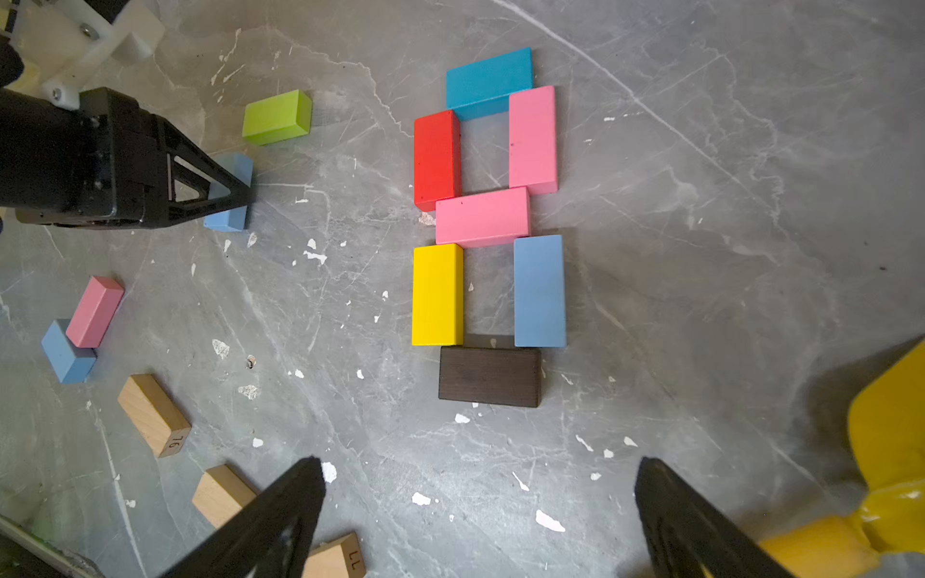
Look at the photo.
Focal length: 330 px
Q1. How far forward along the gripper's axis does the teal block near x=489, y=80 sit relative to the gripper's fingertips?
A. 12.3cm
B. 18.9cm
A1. B. 18.9cm

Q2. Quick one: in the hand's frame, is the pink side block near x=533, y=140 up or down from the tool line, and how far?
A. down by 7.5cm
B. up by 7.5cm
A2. B. up by 7.5cm

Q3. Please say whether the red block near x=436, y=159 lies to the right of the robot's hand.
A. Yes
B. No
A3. B. No

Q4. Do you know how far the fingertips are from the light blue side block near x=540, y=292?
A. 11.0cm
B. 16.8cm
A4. A. 11.0cm

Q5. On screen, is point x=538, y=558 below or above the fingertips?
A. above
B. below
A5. B. below

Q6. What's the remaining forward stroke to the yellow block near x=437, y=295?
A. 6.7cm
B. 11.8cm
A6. B. 11.8cm

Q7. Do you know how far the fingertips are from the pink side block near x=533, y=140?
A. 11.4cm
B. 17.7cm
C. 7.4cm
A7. B. 17.7cm

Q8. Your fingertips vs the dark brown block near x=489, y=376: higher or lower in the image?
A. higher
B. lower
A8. B. lower

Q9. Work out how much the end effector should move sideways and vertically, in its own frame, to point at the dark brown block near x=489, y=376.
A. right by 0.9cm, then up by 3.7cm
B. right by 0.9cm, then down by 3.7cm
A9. B. right by 0.9cm, then down by 3.7cm

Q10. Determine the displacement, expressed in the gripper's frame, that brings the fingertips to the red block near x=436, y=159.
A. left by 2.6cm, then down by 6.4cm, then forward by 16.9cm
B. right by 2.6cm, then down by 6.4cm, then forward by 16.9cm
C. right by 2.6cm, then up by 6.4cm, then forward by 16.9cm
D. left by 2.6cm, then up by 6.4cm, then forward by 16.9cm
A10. D. left by 2.6cm, then up by 6.4cm, then forward by 16.9cm

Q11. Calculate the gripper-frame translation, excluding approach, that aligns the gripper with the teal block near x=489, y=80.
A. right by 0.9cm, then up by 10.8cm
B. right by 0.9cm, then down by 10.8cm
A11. A. right by 0.9cm, then up by 10.8cm

